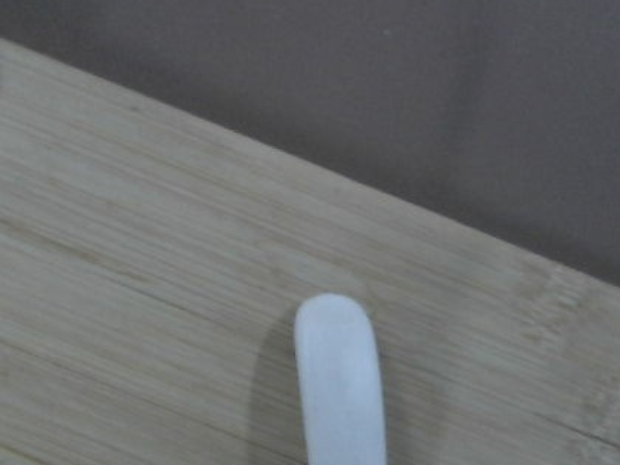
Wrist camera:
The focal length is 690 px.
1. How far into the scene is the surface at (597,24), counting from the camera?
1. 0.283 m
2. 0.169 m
2. 0.169 m
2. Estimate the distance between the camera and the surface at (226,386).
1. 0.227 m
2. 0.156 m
2. 0.156 m
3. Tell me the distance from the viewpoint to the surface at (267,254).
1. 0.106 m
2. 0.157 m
2. 0.157 m
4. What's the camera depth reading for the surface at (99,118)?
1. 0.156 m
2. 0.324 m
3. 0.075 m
1. 0.156 m
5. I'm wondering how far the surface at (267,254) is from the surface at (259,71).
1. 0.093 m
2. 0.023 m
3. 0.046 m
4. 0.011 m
3. 0.046 m
